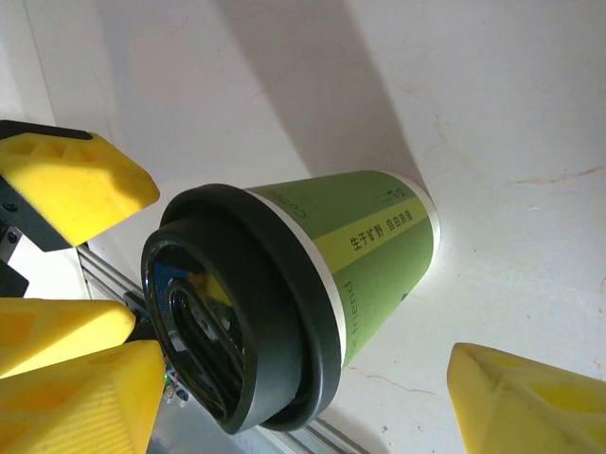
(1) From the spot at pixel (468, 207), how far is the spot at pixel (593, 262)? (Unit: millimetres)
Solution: 51 millimetres
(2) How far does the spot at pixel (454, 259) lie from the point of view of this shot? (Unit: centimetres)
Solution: 18.3 centimetres
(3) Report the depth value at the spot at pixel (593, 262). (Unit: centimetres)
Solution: 14.4 centimetres
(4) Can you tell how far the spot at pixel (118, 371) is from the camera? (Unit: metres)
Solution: 0.074 metres
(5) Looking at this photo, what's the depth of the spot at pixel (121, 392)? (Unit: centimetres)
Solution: 7.5 centimetres
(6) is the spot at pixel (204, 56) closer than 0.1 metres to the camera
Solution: No
